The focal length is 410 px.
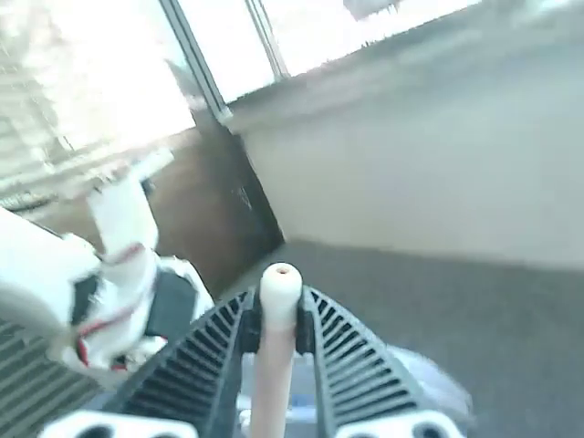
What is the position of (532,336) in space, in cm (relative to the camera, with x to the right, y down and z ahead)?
(22.5, 11.4, 40.5)

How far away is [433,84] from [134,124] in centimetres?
45.6

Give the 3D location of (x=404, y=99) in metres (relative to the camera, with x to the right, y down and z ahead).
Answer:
(0.121, -0.142, 0.491)

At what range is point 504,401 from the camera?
0.36 meters

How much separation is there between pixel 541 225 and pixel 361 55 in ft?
0.92

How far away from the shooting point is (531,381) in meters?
0.36

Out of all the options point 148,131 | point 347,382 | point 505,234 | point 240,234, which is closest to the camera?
point 347,382

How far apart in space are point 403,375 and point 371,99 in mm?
472

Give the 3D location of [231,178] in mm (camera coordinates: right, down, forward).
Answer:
(-133, -76, 765)

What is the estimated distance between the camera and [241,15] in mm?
718

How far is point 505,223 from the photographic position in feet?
1.64

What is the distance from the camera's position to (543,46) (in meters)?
0.37

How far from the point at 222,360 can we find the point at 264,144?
2.123ft

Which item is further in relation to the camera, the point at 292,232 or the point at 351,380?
the point at 292,232

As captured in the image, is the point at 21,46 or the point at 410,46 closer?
the point at 410,46

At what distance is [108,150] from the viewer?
2.064 ft

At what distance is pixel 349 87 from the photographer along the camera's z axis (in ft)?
1.60

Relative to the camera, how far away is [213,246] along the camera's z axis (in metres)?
0.77

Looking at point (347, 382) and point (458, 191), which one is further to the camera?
point (458, 191)

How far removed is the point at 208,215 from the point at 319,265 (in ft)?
0.73

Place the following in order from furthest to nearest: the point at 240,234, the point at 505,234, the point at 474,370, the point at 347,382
the point at 240,234, the point at 505,234, the point at 474,370, the point at 347,382

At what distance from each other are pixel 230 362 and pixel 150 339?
0.08 meters

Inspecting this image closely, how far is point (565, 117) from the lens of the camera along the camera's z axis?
0.40 m
